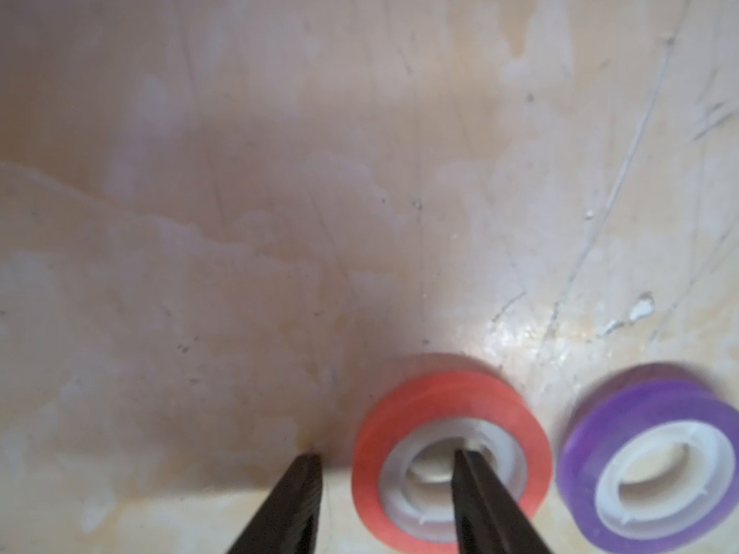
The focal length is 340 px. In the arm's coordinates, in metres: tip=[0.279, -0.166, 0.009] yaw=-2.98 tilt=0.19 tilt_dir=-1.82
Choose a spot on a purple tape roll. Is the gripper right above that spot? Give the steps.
Purple tape roll: pixel (646, 517)
Spot straight below the gripper: (384, 469)
Offset right in the picture ≈ 0.079 m
Offset up in the picture ≈ -0.020 m
Picture right, in the arm's axes = (cos(yaw), sin(yaw)) = (cos(-2.98), sin(-2.98)) = (-0.987, -0.161)
Picture up, in the arm's axes = (-sin(yaw), cos(yaw)) = (0.161, -0.987)
Move = offset right · picture right + offset up · picture up = 0.079 · (-0.987, -0.161) + (-0.020) · (0.161, -0.987) = (-0.081, 0.007) m
New position = tip + move = (0.279, -0.166) + (-0.081, 0.007) = (0.198, -0.159) m
Distance to move = √((-0.081)² + 0.007²) = 0.081 m
Lined up (within 0.02 m)? 0.081 ≥ 0.02, so no
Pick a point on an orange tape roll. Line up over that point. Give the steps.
Orange tape roll: pixel (450, 410)
Spot straight below the gripper: (384, 469)
Offset right in the picture ≈ 0.016 m
Offset up in the picture ≈ 0.021 m
Picture right, in the arm's axes = (cos(yaw), sin(yaw)) = (cos(-2.98), sin(-2.98)) = (-0.987, -0.161)
Picture up, in the arm's axes = (-sin(yaw), cos(yaw)) = (0.161, -0.987)
Move = offset right · picture right + offset up · picture up = 0.016 · (-0.987, -0.161) + 0.021 · (0.161, -0.987) = (-0.012, -0.023) m
New position = tip + move = (0.279, -0.166) + (-0.012, -0.023) = (0.267, -0.189) m
Distance to move = √((-0.012)² + (-0.023)²) = 0.026 m
Lined up before moving (within 0.02 m)? 0.026 ≥ 0.02, so no
